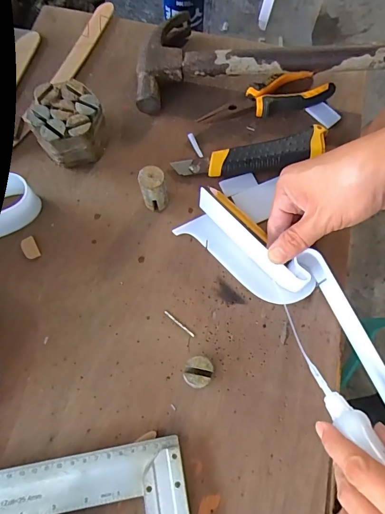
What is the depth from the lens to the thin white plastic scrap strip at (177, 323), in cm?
35.7
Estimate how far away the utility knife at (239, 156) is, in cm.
40.3
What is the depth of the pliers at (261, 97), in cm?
42.4
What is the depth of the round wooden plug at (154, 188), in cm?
37.3
